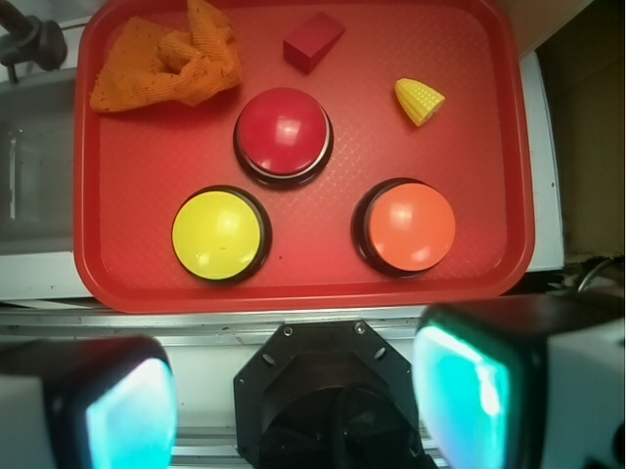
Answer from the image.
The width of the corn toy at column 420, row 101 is 0.026 m.
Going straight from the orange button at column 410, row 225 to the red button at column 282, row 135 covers 0.122 m.
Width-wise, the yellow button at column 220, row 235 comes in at 0.077 m.
